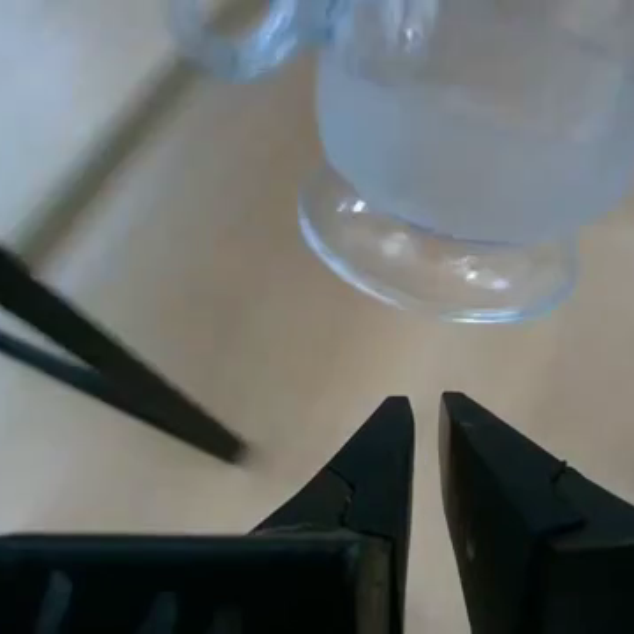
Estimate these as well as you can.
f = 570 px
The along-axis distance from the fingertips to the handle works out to 33.2 centimeters.
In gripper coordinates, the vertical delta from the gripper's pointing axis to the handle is 9.3 centimeters up.
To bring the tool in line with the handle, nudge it left.
